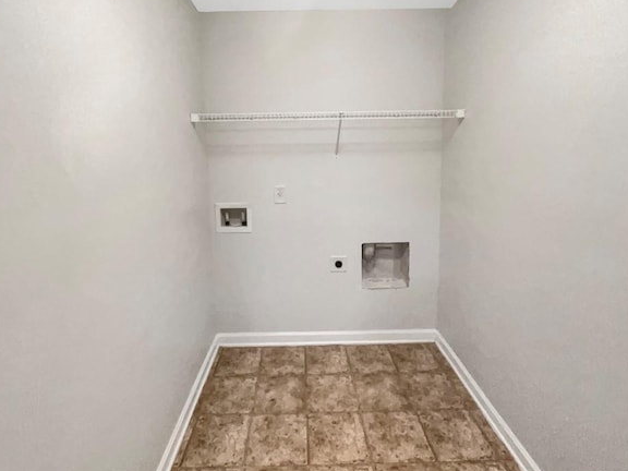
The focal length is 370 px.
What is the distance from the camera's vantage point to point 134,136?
1.34 metres

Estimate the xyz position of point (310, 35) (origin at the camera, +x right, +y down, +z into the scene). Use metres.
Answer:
(-0.03, -1.30, 2.41)

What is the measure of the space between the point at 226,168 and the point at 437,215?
1.53 m

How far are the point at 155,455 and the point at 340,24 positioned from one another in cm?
260

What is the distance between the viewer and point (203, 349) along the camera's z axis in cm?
235

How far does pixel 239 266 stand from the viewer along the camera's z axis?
2645mm

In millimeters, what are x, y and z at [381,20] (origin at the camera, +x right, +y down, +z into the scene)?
(432, -1400, 2423)

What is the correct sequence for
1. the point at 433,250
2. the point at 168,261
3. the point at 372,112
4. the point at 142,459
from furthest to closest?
the point at 433,250
the point at 372,112
the point at 168,261
the point at 142,459

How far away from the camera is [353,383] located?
226 centimetres

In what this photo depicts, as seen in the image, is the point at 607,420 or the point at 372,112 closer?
the point at 607,420

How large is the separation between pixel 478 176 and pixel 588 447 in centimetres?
130

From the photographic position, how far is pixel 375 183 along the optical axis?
259 centimetres

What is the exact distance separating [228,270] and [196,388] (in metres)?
0.83

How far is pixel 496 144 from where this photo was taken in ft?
6.03

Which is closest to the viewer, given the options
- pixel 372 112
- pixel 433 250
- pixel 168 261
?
pixel 168 261

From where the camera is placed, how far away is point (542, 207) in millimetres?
1497

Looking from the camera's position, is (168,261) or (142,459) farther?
(168,261)

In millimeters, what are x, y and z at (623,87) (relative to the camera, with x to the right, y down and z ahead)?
(905, -433, 1117)

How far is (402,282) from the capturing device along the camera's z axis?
274 centimetres

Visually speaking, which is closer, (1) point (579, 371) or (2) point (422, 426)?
(1) point (579, 371)

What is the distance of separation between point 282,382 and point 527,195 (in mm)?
1681

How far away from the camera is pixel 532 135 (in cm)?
155

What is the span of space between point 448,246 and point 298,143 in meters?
1.24
